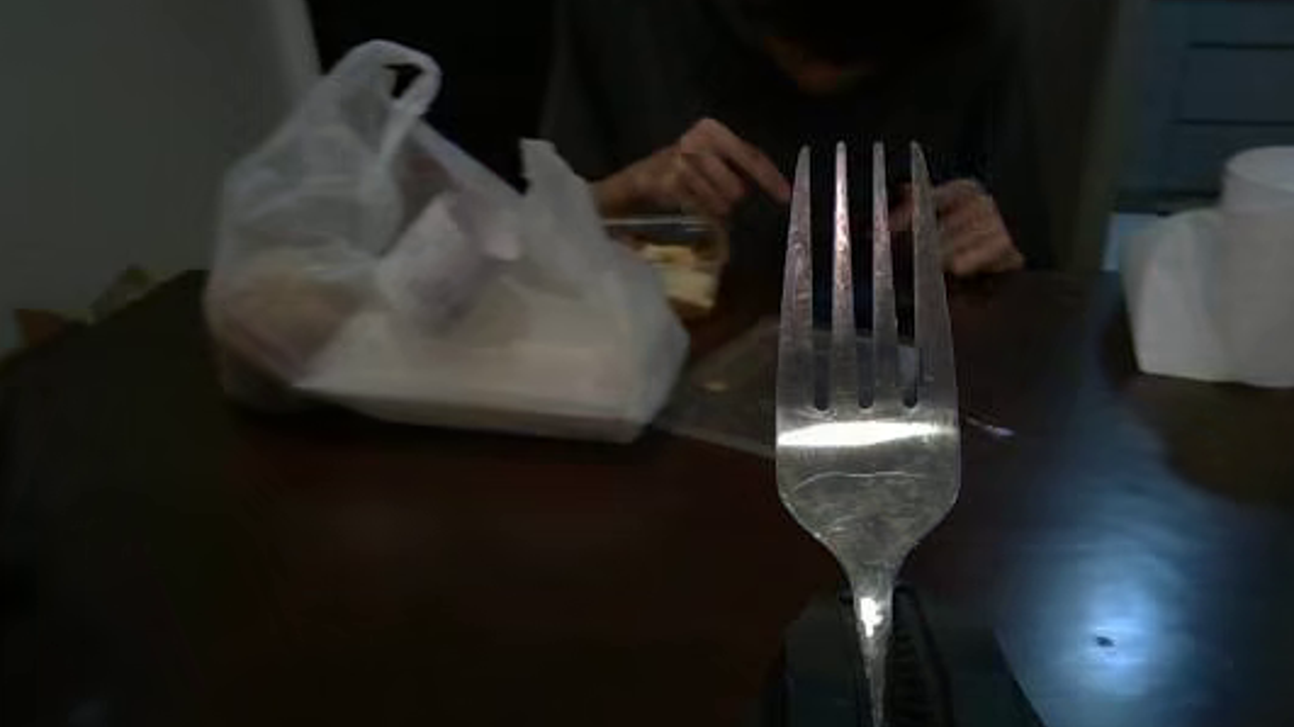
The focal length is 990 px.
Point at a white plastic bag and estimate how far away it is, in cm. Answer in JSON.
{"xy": [387, 283], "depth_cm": 44.8}
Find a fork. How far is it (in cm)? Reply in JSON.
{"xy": [864, 431], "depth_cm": 12.3}
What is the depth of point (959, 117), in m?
0.829
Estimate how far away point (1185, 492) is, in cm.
42.8
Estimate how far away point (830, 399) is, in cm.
12.5
